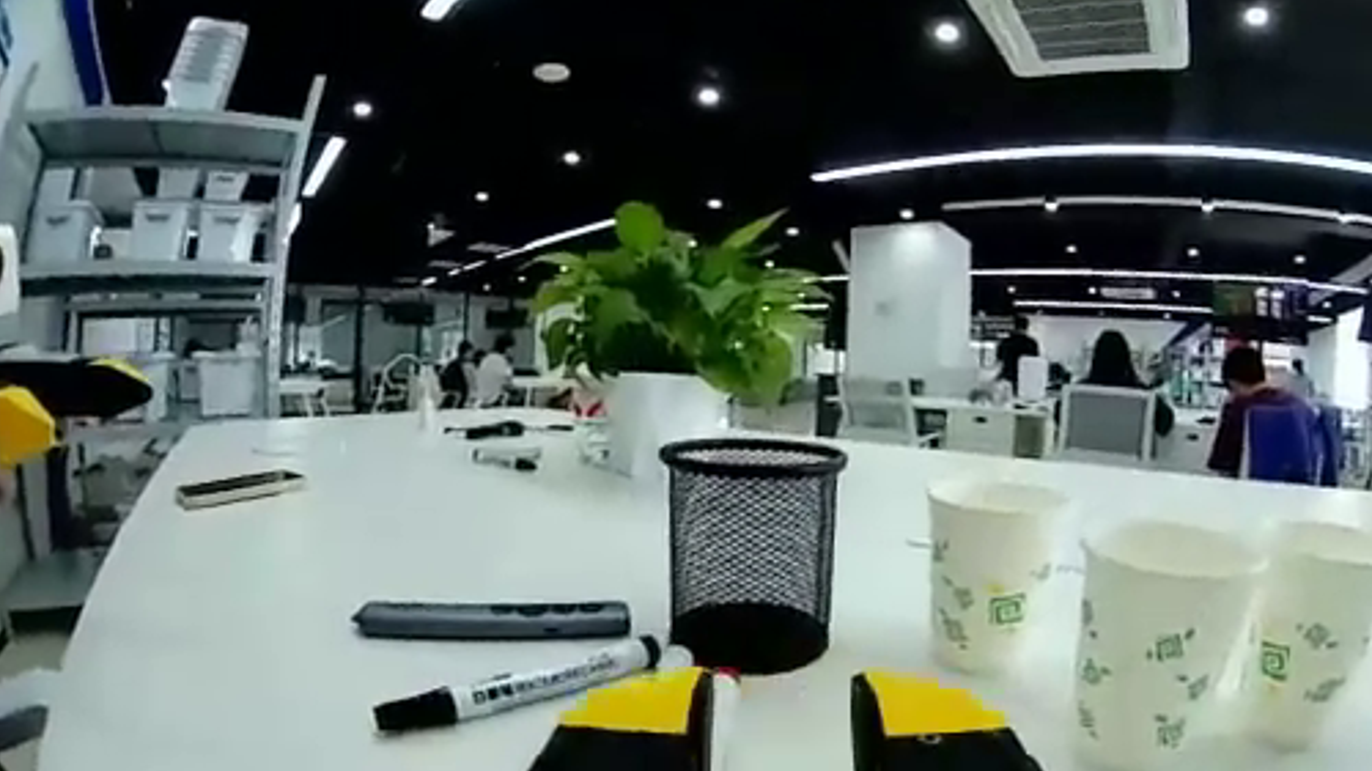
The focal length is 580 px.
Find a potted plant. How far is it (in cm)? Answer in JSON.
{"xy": [684, 322], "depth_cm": 64.5}
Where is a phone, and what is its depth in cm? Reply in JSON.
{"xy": [264, 484], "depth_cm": 45.1}
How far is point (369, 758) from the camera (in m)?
0.141
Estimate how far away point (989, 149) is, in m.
3.784
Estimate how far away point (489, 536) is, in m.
0.426
